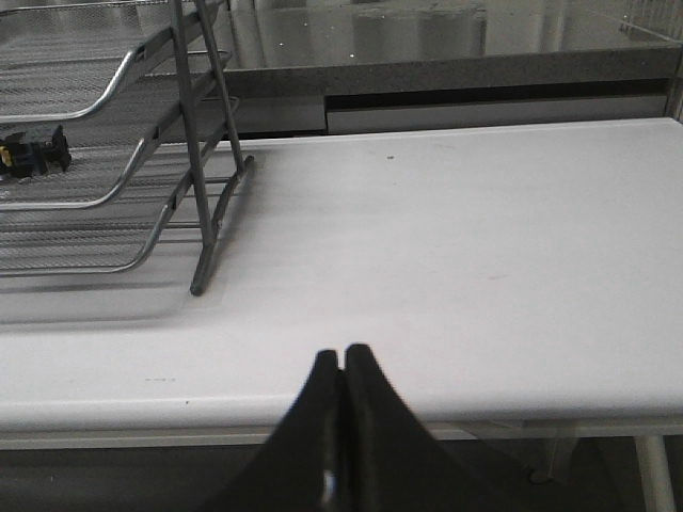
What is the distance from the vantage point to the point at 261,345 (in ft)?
1.246

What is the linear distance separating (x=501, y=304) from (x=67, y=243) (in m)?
0.402

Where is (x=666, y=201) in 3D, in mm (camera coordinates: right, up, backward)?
(323, 42, -523)

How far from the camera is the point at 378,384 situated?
94 millimetres

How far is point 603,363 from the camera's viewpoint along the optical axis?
0.346m

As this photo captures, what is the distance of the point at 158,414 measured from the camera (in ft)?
1.113

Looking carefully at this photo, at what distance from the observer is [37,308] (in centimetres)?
43.6

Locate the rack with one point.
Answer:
(127, 160)

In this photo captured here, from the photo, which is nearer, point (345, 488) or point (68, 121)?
point (345, 488)

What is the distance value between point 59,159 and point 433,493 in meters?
0.423

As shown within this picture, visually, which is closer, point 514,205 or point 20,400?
point 20,400

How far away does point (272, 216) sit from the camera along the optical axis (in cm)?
54.6

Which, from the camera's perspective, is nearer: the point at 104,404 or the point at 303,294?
the point at 104,404

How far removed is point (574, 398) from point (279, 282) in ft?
0.778

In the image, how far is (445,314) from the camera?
0.396 metres

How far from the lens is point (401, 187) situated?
23.03 inches

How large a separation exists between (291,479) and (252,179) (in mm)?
578

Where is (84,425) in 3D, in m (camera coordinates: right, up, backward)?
(-0.163, -0.117, -0.342)
